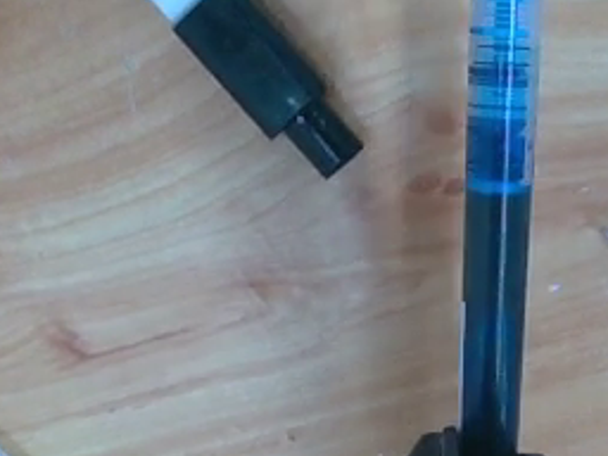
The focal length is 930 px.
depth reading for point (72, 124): 17.2 centimetres
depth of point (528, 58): 12.2 centimetres
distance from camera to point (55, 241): 17.6 centimetres
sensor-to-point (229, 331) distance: 17.3 centimetres
